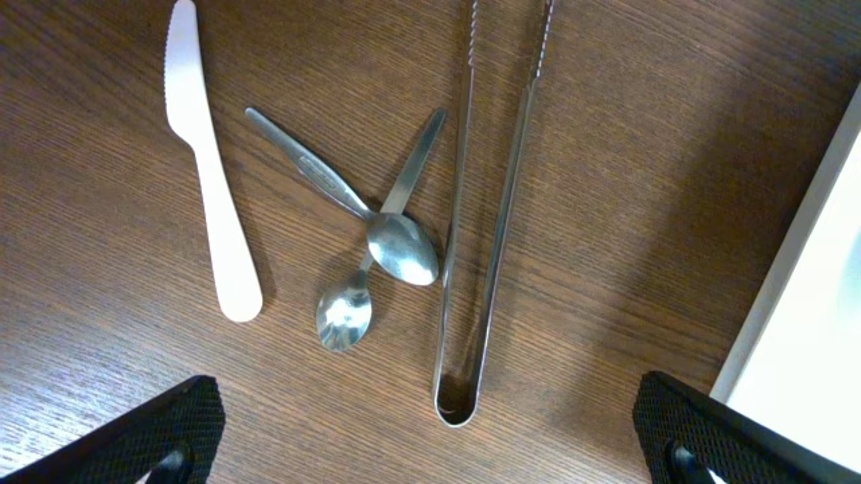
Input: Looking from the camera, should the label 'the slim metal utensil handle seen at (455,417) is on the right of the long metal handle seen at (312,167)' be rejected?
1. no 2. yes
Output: 1. no
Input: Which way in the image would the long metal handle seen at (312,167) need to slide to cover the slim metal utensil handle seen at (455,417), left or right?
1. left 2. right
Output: 2. right
